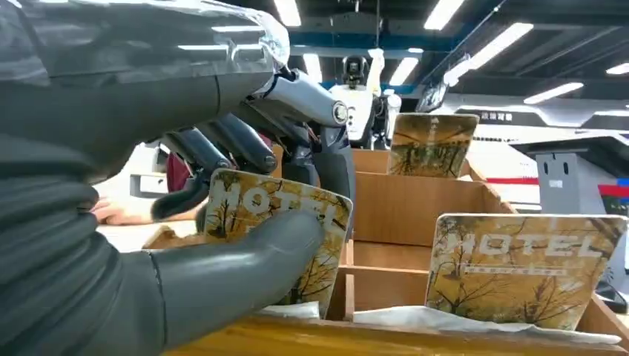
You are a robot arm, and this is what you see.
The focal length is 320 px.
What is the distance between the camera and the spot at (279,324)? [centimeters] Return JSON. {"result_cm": 9}
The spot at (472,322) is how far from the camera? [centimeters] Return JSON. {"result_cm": 9}
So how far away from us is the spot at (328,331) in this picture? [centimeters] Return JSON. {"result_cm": 9}
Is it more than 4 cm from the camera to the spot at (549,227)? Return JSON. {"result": true}
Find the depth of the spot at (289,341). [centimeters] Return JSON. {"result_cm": 9}
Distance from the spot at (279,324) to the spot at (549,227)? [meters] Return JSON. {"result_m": 0.07}
